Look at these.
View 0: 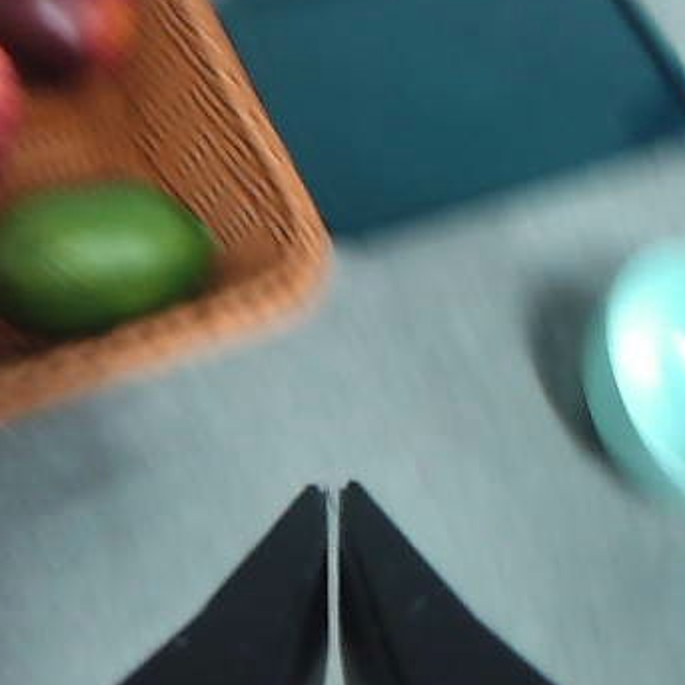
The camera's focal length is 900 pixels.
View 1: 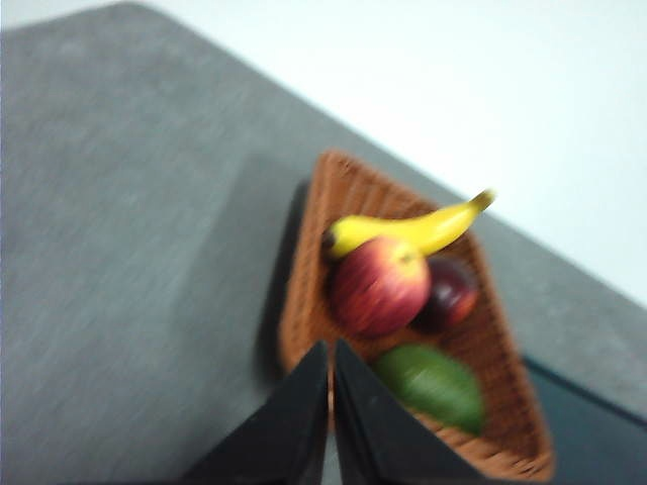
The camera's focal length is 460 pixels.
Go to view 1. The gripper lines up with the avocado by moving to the right.
